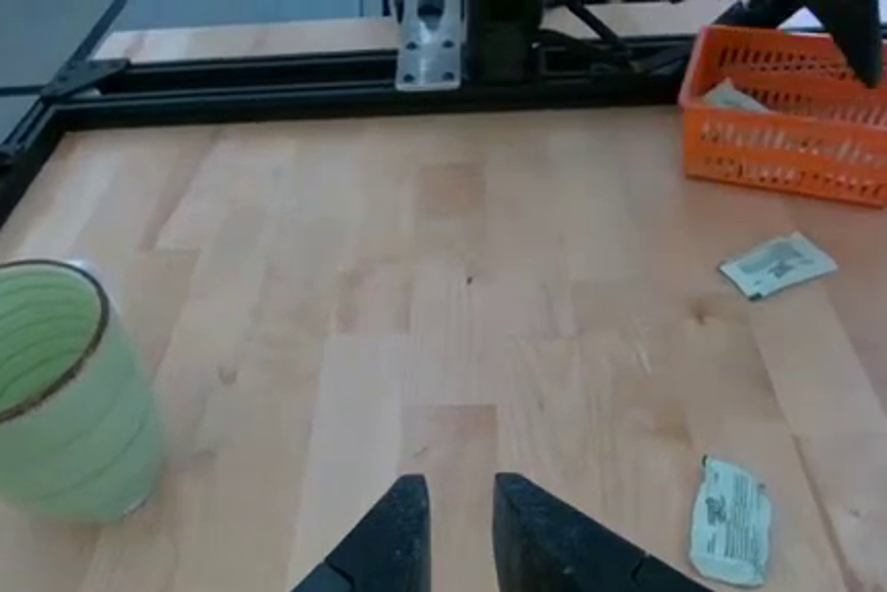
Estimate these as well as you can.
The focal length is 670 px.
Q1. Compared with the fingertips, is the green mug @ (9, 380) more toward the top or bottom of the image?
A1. top

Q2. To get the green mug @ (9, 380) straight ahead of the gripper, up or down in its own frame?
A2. down

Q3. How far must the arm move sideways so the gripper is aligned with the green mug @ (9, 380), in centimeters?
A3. 18.2 left

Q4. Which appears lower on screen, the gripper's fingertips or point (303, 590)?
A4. point (303, 590)

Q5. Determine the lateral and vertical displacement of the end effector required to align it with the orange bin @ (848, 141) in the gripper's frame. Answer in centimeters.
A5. 25.2 right; 5.4 up

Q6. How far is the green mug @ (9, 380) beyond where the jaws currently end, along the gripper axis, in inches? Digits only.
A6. 7.2

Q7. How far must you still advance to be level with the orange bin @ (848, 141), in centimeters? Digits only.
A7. 31.1

